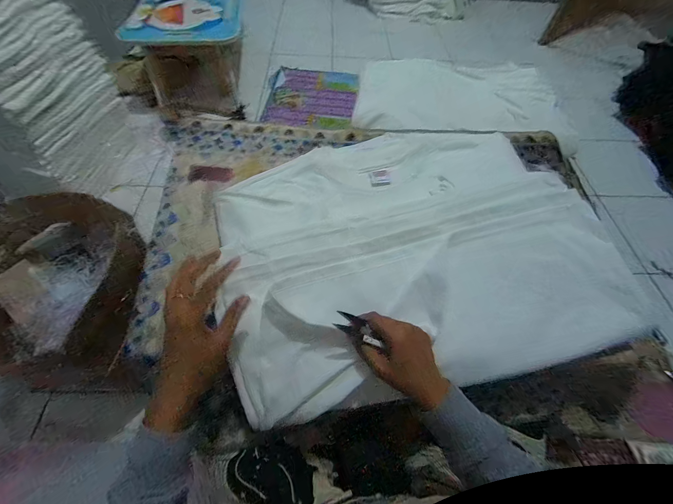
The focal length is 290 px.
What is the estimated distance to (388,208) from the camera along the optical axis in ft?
1.584

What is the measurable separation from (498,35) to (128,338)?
7.377 feet

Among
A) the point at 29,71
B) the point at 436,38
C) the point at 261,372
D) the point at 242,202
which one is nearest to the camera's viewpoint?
the point at 261,372

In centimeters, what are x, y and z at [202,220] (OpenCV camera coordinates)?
(-22.1, -5.2, 47.7)

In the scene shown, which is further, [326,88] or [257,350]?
[326,88]

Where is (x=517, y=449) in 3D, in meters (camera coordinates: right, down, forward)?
(0.286, 0.312, 0.467)

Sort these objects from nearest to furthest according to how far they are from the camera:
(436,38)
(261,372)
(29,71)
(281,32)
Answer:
(261,372)
(29,71)
(281,32)
(436,38)

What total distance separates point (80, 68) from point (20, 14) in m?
0.146

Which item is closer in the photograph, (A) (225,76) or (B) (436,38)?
(A) (225,76)

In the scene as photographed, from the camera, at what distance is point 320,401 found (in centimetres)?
39.4

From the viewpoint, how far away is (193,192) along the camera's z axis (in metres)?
0.489

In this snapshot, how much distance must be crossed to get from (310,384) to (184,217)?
1.076ft

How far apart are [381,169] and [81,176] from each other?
2.895ft

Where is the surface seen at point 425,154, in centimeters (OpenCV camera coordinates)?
(16.1, -17.7, 52.9)

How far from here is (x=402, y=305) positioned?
1.387ft

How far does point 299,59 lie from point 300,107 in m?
0.482

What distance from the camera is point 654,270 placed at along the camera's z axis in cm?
85.6

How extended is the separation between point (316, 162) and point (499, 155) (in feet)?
1.073

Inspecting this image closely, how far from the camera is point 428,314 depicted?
0.424m

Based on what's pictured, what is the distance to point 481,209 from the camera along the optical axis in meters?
0.476

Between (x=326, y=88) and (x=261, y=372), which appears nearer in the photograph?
(x=261, y=372)

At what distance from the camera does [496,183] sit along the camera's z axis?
49.5 centimetres

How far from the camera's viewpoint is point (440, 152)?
530 millimetres
